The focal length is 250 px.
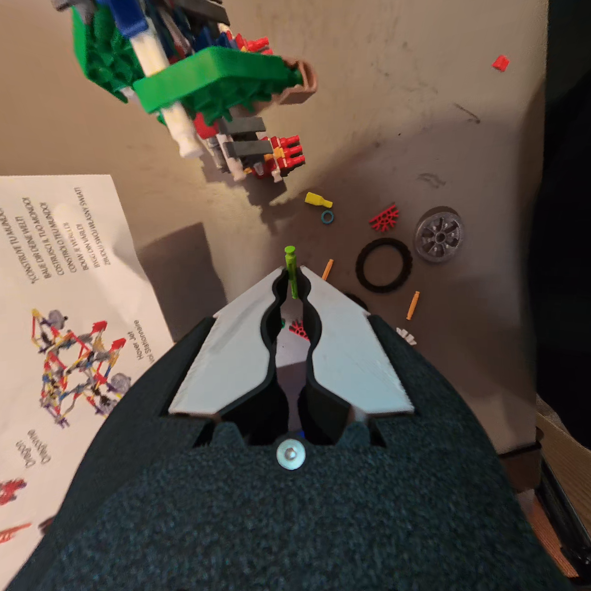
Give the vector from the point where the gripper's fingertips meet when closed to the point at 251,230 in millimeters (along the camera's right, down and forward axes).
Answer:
(-33, -34, 36)

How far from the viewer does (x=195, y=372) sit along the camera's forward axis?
73mm

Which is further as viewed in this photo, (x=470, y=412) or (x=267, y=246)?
(x=267, y=246)

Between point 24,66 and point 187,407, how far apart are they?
9.21 inches

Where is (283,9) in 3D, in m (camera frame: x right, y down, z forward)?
(-0.007, -0.175, 0.152)

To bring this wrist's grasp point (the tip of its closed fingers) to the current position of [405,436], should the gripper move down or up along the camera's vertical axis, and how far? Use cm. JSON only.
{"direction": "down", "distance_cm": 4.8}

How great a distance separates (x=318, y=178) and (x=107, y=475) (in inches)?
7.35

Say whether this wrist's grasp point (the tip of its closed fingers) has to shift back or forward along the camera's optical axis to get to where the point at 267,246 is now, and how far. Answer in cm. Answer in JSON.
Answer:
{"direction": "forward", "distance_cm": 4.1}

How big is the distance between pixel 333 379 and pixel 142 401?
0.170 feet

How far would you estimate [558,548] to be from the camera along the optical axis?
31.6 centimetres

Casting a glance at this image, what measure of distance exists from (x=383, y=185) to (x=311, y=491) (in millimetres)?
193

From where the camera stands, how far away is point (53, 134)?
0.531 feet

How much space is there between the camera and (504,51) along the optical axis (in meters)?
0.17

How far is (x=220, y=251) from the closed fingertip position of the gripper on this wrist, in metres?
0.07

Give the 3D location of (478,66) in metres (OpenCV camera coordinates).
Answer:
(0.124, -0.154, 0.167)

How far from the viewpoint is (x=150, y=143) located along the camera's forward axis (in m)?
0.17

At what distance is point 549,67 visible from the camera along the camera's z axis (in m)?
0.17

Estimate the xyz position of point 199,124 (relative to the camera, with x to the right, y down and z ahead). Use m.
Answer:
(-0.032, -0.057, 0.083)

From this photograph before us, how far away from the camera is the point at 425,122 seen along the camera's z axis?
0.17 meters

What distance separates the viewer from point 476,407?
0.823 feet

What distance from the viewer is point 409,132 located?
6.93 inches

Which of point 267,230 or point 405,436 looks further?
point 267,230

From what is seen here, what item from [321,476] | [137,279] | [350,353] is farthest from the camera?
[137,279]

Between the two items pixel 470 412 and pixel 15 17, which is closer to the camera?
pixel 470 412

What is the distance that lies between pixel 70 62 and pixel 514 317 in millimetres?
380

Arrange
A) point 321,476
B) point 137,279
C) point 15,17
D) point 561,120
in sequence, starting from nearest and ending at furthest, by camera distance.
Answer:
point 321,476 → point 137,279 → point 15,17 → point 561,120

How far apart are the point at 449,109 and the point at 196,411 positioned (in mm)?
235
